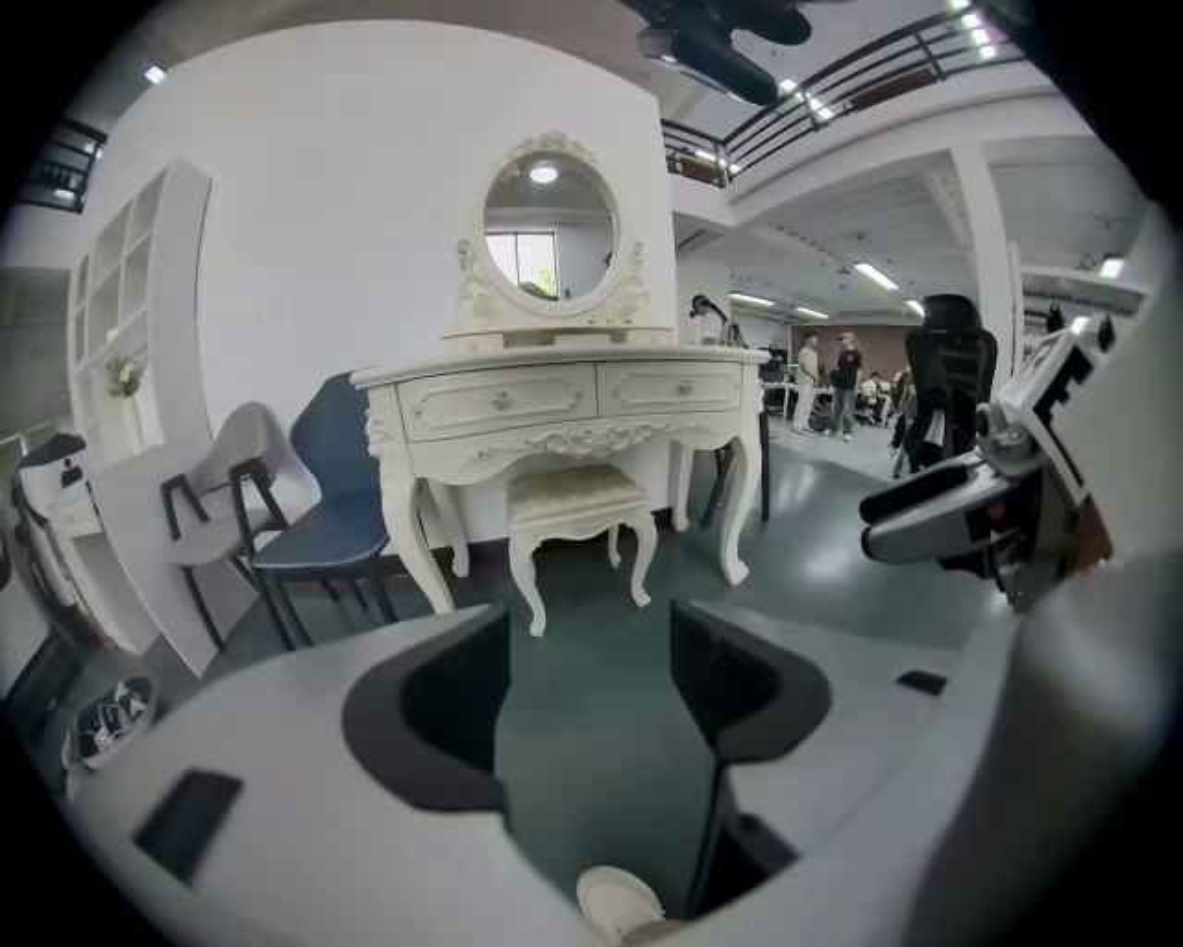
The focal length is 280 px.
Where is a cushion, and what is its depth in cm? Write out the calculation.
Pixel: (581, 491)
Opposite edges: (510, 503), (632, 483)
Size in the image = sqrt((632 - 510)^2 + (503 - 483)^2) = 124 px
Physical size ≈ 29.9 cm
Depth = focal length * physical size / size in the image = 280 * 29.9 / 124 = 67.5 cm
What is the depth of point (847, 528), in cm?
103.6
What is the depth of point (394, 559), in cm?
91.1
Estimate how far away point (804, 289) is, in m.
3.39
